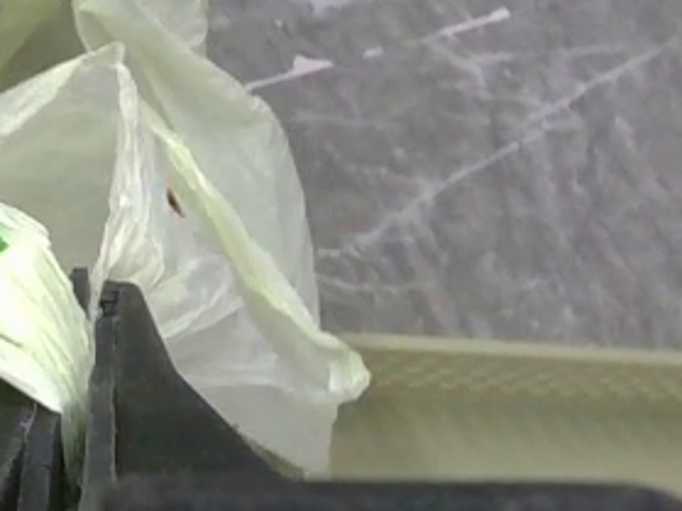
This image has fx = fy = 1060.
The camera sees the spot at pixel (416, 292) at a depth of 0.534 metres.
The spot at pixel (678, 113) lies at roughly 0.616 metres from the camera.
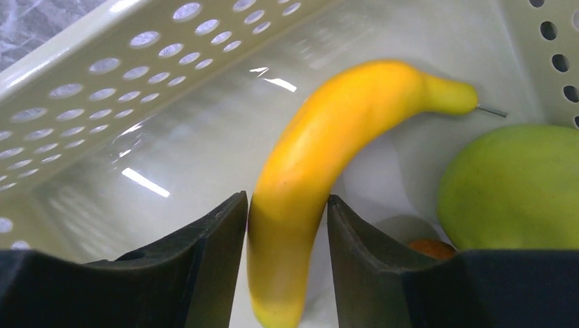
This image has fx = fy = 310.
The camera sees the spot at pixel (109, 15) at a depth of 0.074 metres.
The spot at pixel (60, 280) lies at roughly 0.039 metres from the camera.
